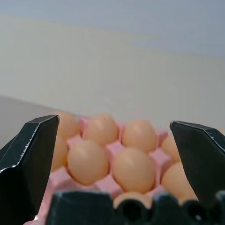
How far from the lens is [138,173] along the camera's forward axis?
0.161 meters

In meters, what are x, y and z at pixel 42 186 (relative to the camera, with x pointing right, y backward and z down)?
(-0.028, -0.073, 0.030)

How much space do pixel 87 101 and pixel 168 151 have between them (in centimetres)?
17.7

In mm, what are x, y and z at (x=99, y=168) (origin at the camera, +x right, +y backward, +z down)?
(-12, -168, 50)

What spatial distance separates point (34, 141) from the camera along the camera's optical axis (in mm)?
64

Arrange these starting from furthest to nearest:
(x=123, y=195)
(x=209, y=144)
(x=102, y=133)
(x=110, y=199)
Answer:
(x=102, y=133) → (x=123, y=195) → (x=209, y=144) → (x=110, y=199)

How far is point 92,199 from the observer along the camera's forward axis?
5.0cm

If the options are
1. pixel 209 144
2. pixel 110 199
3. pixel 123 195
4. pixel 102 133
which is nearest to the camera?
pixel 110 199

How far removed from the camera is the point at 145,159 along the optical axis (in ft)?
0.544

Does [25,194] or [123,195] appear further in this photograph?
[123,195]

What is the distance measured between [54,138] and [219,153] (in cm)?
7.1

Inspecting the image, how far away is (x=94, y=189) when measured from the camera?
15.8cm

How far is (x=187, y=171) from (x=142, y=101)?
0.250 meters

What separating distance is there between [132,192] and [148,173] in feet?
0.071

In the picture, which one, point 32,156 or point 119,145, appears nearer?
point 32,156

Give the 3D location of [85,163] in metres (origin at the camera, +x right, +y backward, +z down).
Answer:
(-0.024, -0.165, 0.046)

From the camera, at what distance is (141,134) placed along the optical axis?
7.84 inches

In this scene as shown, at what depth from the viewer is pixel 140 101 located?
1.087 feet

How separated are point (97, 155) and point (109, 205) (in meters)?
0.122

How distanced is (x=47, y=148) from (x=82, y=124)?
0.475 feet

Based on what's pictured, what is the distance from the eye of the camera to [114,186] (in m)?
0.157

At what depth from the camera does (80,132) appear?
218 millimetres

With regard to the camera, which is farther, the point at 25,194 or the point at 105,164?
the point at 105,164
